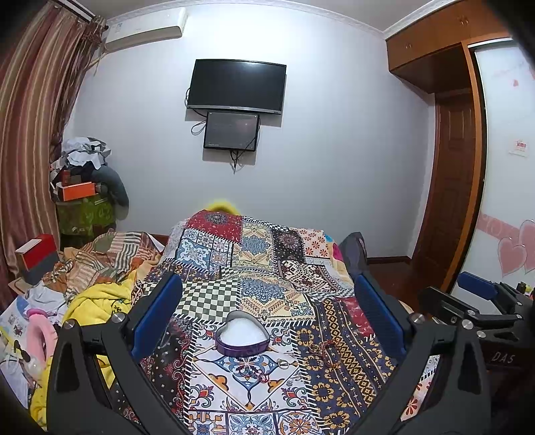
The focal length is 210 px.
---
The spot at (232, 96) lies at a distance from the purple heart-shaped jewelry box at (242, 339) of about 5 ft.
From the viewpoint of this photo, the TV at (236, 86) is 4 ft away.
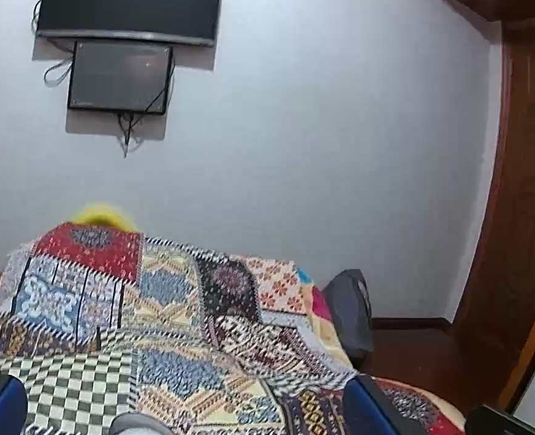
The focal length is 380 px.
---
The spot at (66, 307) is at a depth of 2 ft.
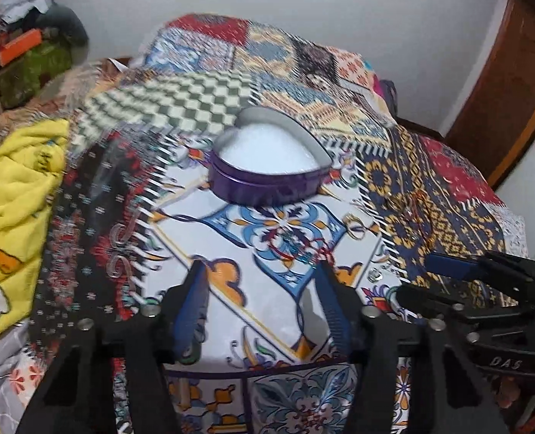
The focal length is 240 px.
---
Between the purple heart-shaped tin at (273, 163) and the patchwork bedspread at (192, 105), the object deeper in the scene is the patchwork bedspread.
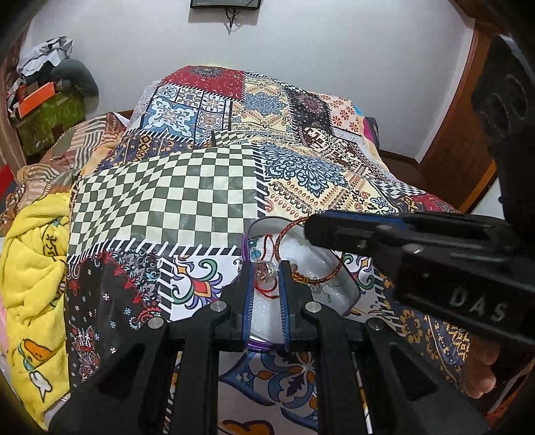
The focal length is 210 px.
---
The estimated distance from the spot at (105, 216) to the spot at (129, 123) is 1 ft.
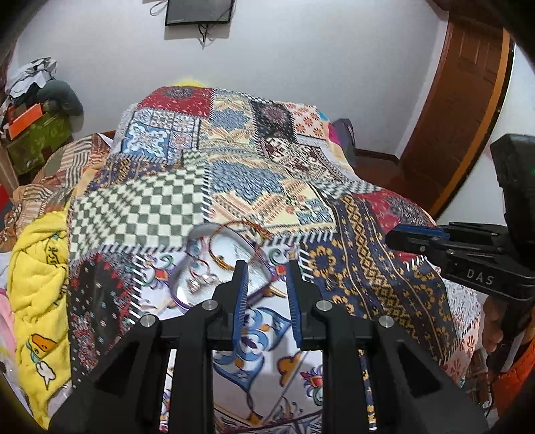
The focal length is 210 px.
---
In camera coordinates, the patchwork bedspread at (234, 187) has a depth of 1 ft.
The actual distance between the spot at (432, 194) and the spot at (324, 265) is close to 6 ft.
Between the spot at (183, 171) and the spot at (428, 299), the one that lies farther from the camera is the spot at (183, 171).
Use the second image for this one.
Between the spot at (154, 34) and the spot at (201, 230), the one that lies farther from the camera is the spot at (201, 230).
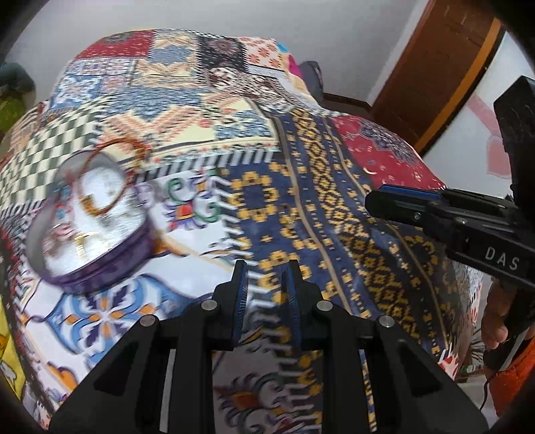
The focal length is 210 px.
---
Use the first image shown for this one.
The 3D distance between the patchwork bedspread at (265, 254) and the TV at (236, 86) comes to 4 ft.
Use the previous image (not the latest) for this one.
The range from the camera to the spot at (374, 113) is 5 ft.
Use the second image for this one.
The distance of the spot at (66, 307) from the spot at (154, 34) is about 4 ft.
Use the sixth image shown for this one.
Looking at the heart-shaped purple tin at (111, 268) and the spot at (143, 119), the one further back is the spot at (143, 119).
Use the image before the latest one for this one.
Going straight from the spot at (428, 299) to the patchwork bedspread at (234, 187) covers 1 ft.
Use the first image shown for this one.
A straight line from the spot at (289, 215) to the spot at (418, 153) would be 5 ft long.
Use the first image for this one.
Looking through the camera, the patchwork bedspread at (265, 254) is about 3 ft away.
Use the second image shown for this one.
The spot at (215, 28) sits 5 ft from the camera.
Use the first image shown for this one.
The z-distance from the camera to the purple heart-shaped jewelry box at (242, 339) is 1 ft.
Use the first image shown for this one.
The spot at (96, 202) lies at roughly 4 ft from the camera.
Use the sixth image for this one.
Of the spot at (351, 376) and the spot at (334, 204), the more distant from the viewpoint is the spot at (334, 204).
